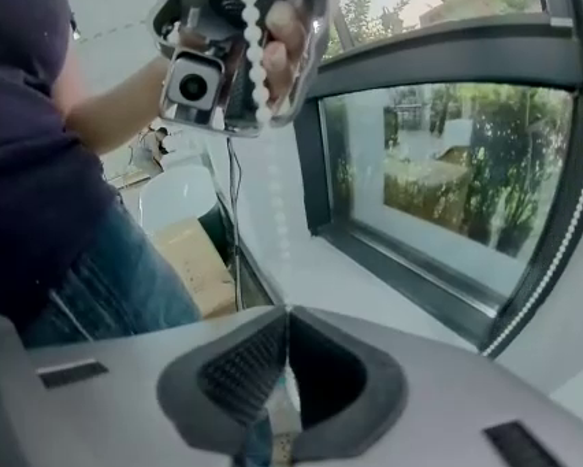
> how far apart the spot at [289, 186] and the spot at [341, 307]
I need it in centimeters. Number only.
45.6
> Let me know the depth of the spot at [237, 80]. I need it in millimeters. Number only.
109
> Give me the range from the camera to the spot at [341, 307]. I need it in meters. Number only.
0.611
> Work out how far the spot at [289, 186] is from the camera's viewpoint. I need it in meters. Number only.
0.760
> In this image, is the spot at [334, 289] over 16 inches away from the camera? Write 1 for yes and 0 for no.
1
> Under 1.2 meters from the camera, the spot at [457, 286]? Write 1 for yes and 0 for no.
1
